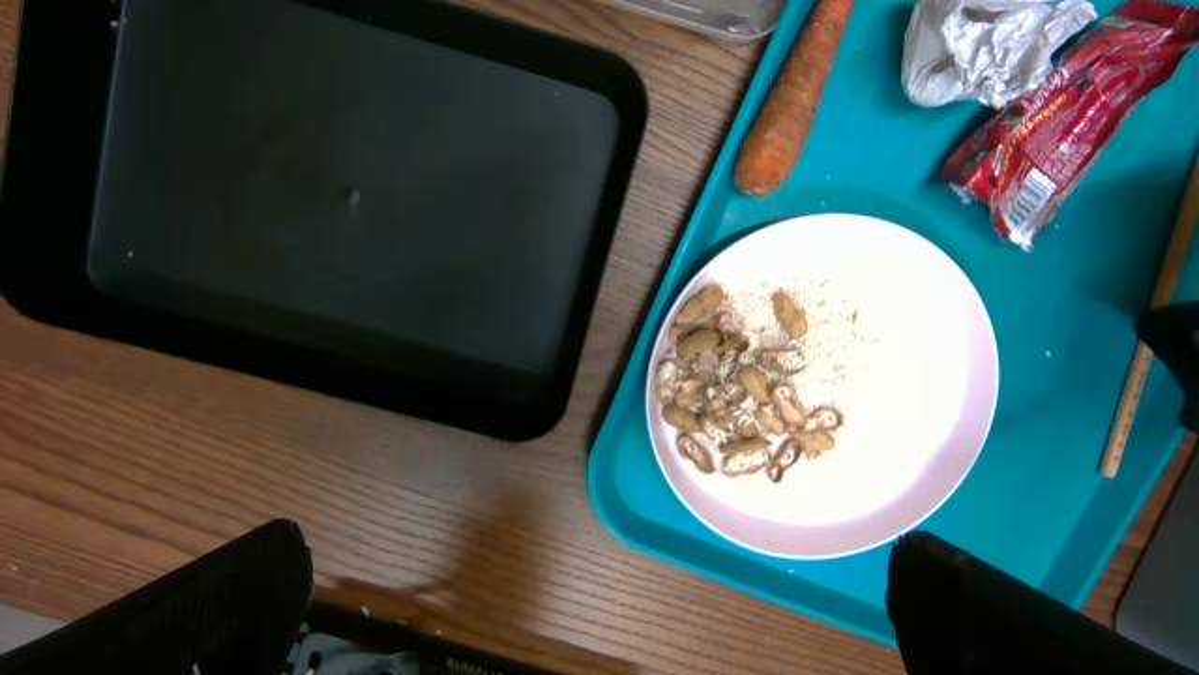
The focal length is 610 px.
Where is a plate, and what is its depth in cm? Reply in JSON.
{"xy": [909, 383], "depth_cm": 33.1}
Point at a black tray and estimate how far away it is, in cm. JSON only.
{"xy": [319, 175], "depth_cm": 30.5}
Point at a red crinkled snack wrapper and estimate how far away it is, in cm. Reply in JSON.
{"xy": [1018, 167], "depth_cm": 29.1}
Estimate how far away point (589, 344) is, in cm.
32.8
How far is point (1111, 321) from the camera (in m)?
0.337
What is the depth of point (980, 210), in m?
0.323
